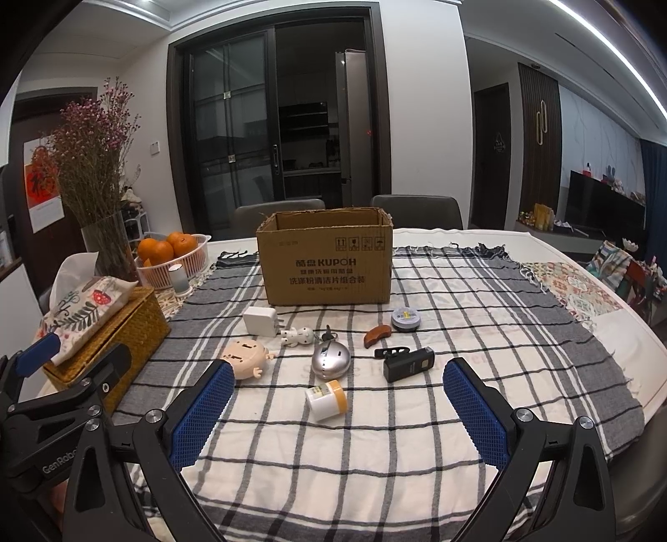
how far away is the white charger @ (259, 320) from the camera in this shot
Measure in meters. 0.400
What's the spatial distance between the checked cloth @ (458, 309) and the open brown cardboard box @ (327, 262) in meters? 0.262
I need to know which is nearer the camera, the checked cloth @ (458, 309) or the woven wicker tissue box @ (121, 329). woven wicker tissue box
